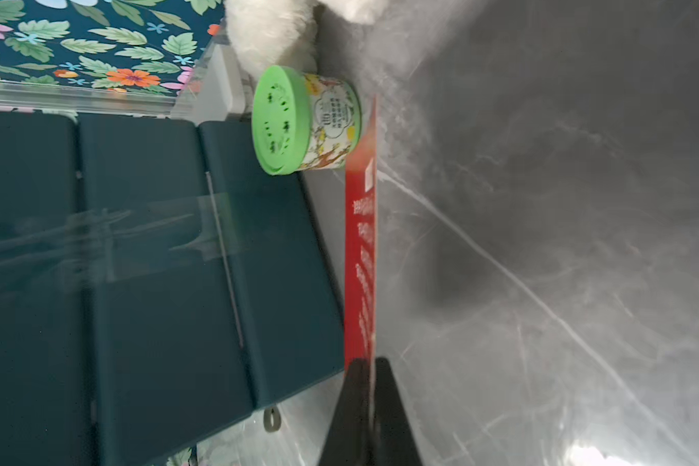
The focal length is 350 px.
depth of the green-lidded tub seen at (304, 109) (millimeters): 211
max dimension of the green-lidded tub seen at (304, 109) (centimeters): 8.1
